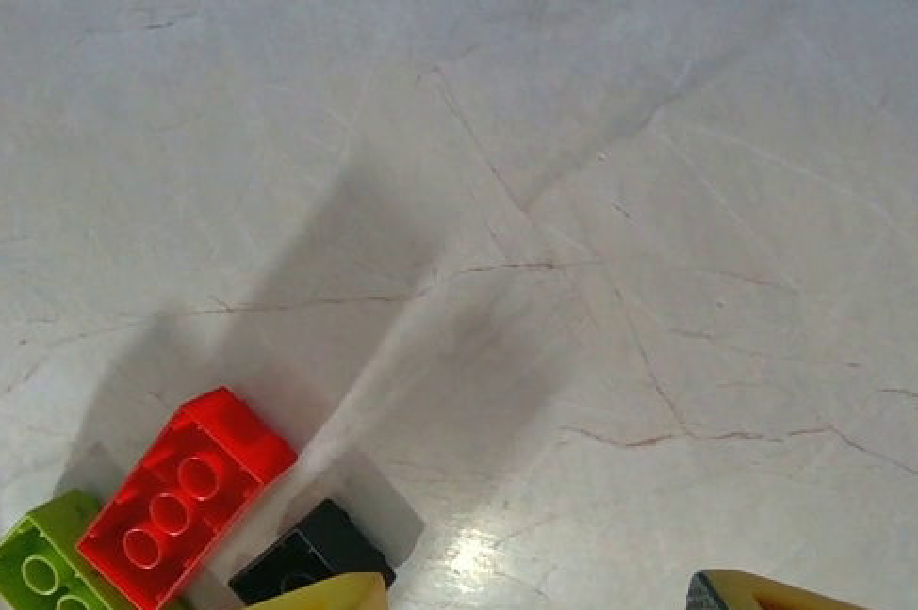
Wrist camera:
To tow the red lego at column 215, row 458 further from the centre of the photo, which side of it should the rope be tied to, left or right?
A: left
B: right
A
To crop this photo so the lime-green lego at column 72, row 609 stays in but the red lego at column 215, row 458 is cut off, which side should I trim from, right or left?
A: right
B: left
A
